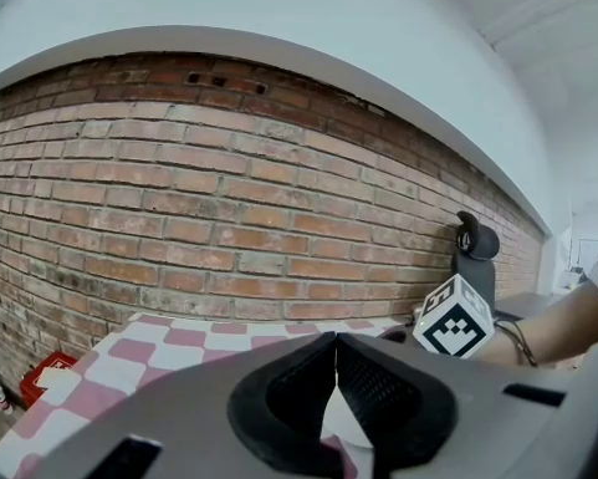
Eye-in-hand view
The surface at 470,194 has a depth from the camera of 0.65 metres.
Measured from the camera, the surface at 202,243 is 0.44 metres away.
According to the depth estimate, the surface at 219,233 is 0.45 metres from the camera.
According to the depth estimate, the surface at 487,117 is 0.49 metres from the camera.
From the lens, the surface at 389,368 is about 0.06 metres away.
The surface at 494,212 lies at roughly 0.72 metres from the camera.
